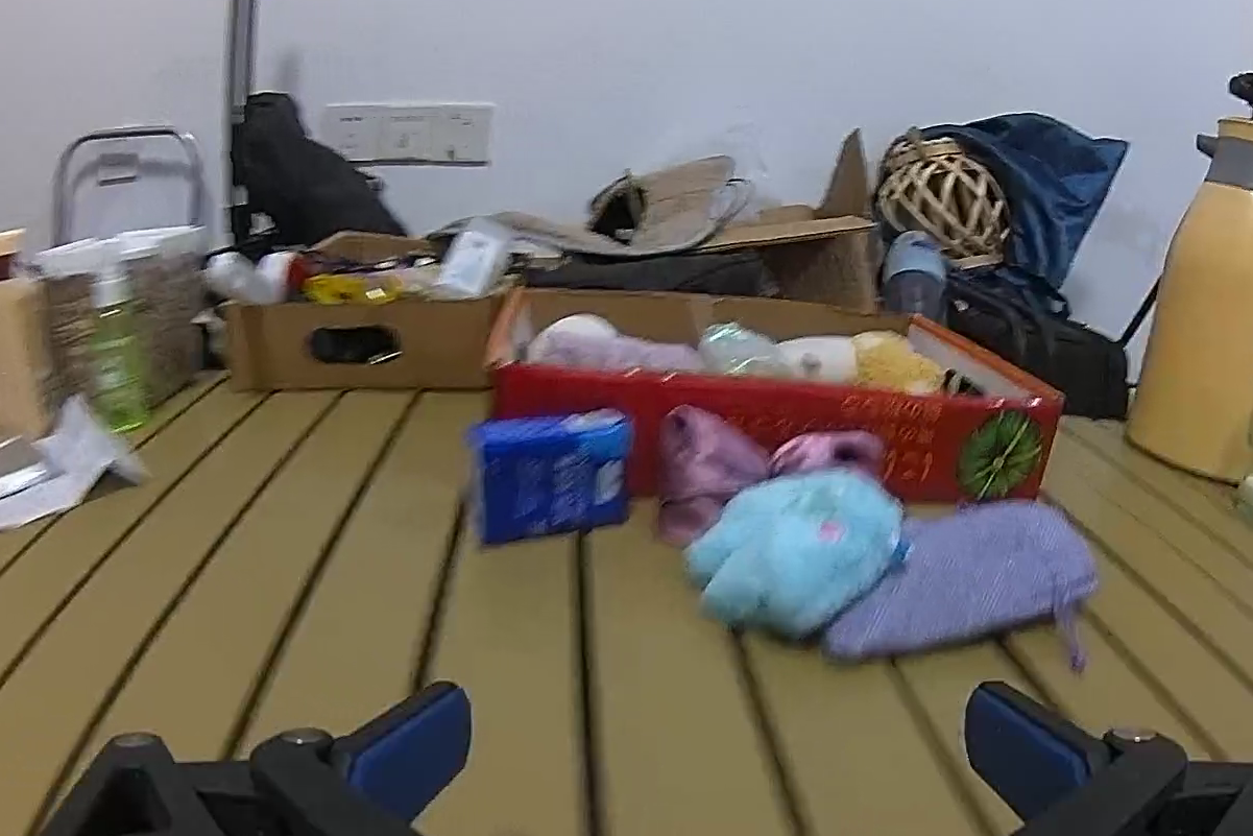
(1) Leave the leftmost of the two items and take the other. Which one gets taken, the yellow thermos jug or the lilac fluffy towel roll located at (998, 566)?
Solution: the yellow thermos jug
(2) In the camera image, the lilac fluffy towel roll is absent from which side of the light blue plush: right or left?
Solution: left
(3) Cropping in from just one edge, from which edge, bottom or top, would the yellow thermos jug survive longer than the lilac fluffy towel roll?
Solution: bottom
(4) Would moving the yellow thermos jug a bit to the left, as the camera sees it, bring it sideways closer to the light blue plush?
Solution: yes
